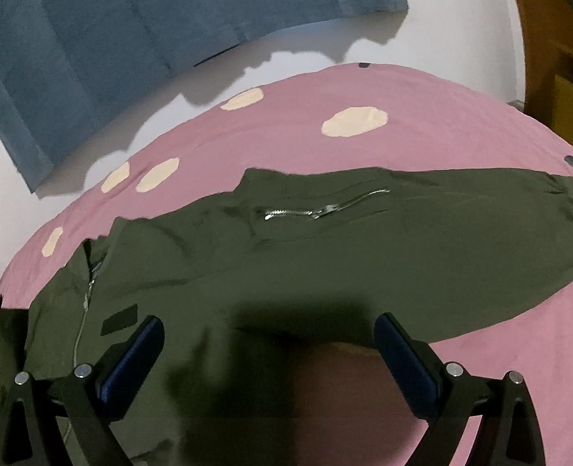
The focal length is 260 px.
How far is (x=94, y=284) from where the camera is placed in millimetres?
271

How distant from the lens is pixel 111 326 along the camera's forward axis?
20.9 centimetres

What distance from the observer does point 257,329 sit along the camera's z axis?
157mm

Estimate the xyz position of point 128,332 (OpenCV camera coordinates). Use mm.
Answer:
(-149, 93, 195)

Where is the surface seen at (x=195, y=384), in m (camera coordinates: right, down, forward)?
(-0.060, 0.100, 0.140)

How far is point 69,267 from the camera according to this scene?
30.9cm

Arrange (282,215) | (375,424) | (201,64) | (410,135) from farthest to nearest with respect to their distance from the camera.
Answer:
(201,64), (410,135), (282,215), (375,424)

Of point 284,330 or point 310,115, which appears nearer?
point 284,330

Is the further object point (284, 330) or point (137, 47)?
point (137, 47)

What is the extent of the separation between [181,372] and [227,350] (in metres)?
0.042

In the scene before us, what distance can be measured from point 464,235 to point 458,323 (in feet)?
0.232

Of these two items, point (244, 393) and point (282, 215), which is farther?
point (282, 215)

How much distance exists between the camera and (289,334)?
0.151 m

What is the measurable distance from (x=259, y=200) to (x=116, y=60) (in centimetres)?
70.4

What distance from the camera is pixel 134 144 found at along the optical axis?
2.371 feet

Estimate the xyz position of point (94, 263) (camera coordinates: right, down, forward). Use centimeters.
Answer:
(-29.7, 4.4, 31.1)

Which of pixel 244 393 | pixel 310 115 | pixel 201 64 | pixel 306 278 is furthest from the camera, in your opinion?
pixel 201 64

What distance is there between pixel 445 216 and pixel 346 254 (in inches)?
3.57

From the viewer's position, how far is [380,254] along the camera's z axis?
17.1cm

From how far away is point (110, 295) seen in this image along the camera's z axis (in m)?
0.242

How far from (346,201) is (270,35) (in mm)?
769

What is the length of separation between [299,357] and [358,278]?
0.065 meters

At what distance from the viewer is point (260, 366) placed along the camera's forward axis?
141 millimetres
